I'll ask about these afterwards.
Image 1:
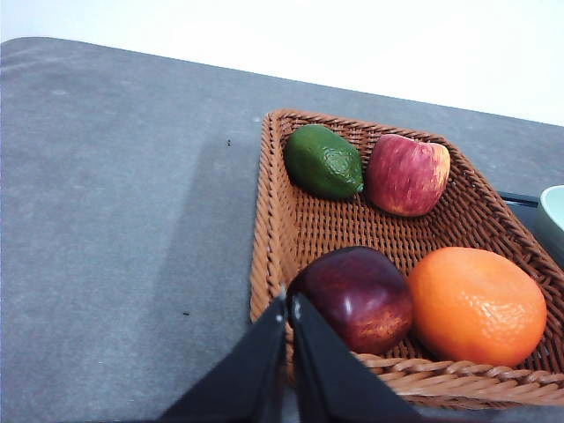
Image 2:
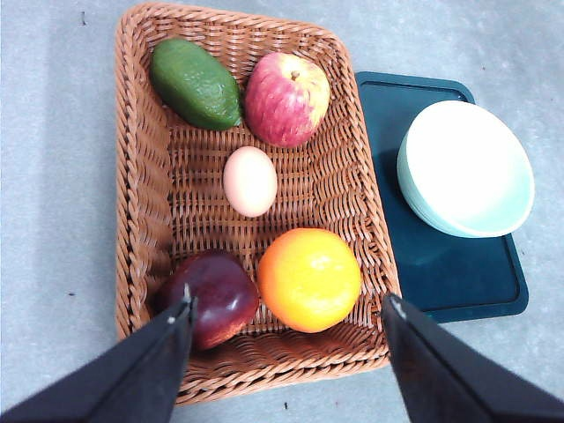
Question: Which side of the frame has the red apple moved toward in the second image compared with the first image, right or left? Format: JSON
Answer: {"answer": "left"}

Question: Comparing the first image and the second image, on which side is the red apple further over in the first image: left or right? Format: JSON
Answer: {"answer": "right"}

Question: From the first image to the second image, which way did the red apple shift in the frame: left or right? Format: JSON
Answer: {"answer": "left"}

